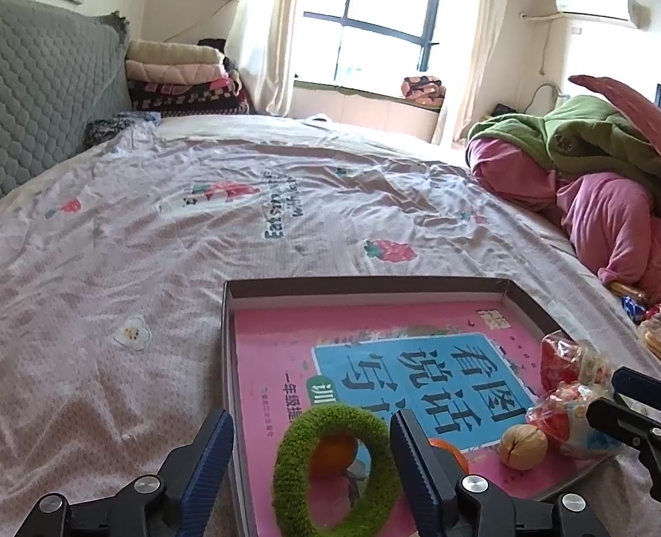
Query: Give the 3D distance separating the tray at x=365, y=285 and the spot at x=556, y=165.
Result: 810 mm
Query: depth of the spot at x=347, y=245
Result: 425 mm
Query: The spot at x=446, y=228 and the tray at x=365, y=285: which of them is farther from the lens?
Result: the spot at x=446, y=228
